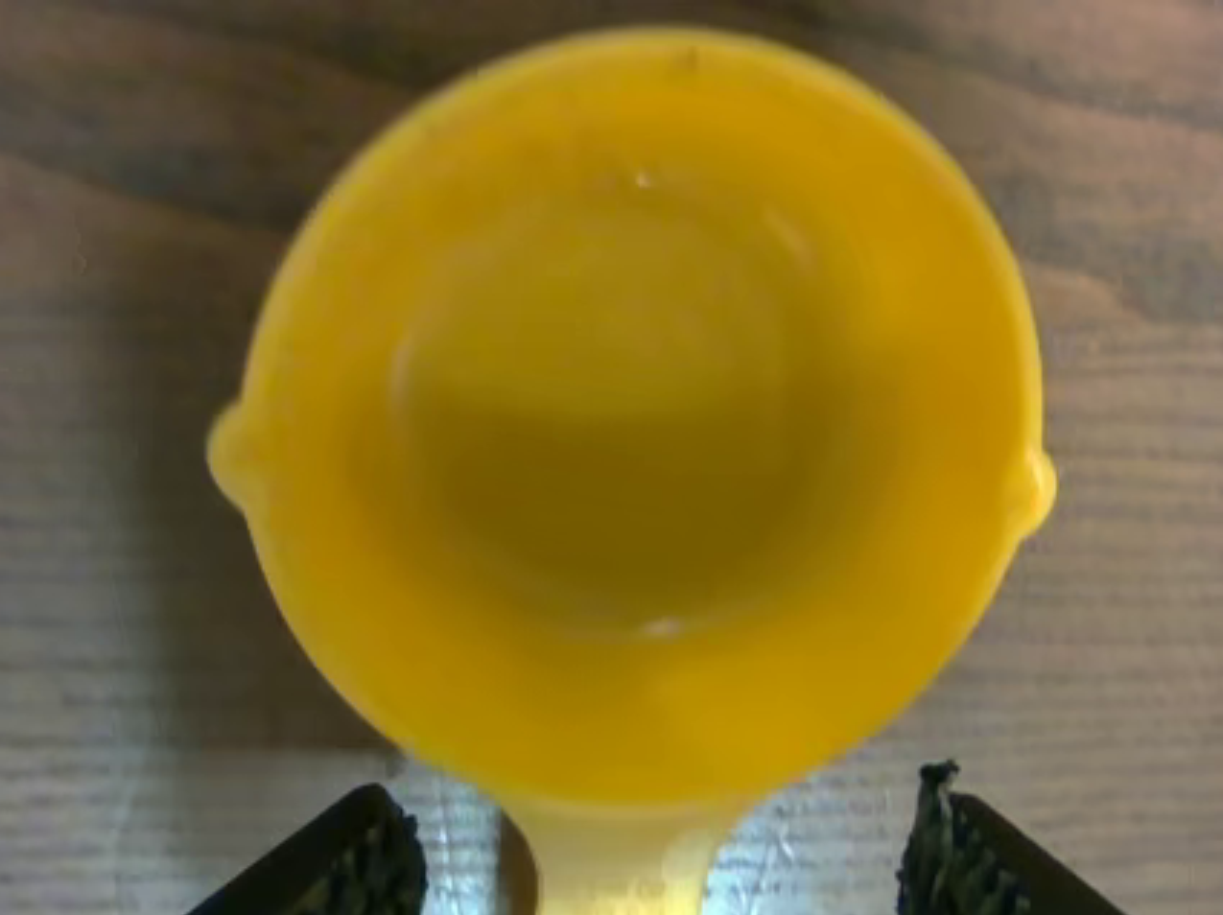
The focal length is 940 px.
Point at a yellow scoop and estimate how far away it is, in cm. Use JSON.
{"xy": [634, 470], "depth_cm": 10.1}
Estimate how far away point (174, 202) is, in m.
0.094
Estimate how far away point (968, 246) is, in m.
0.083
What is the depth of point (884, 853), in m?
0.124
